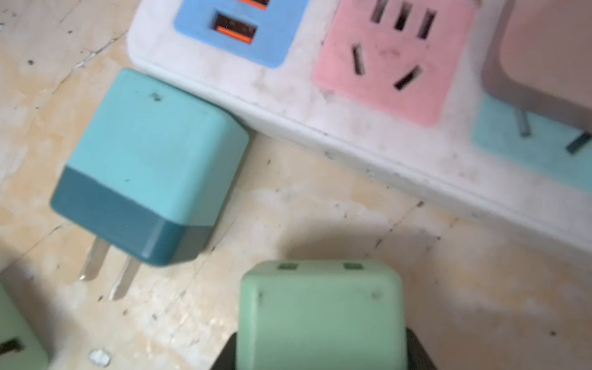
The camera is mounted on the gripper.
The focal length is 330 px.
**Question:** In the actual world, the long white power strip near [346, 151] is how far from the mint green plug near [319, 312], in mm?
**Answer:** 37 mm

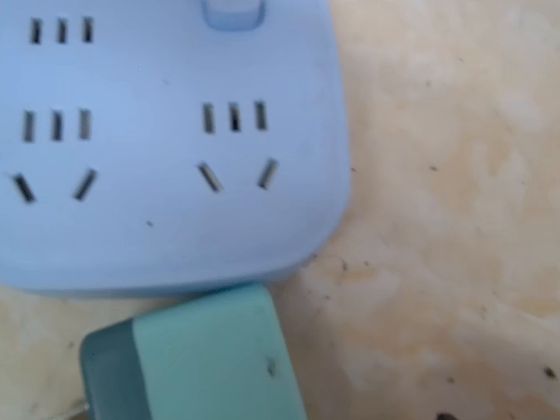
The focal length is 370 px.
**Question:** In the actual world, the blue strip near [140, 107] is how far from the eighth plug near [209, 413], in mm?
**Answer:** 69 mm

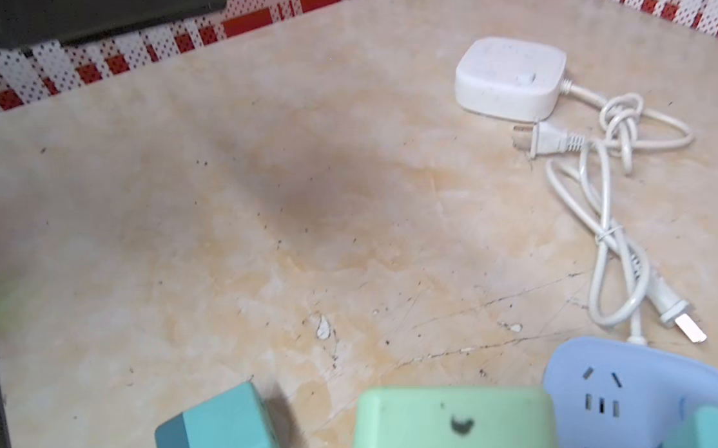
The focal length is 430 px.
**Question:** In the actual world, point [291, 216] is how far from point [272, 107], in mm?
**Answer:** 155 mm

